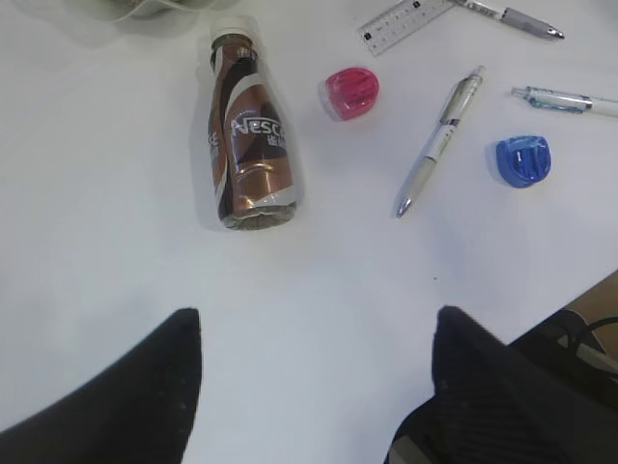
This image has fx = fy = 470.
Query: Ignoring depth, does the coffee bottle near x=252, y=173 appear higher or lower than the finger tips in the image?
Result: Higher
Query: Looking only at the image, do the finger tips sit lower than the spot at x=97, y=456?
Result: No
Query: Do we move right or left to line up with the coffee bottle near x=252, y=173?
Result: Left
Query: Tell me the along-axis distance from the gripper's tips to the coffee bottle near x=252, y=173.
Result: 217 millimetres
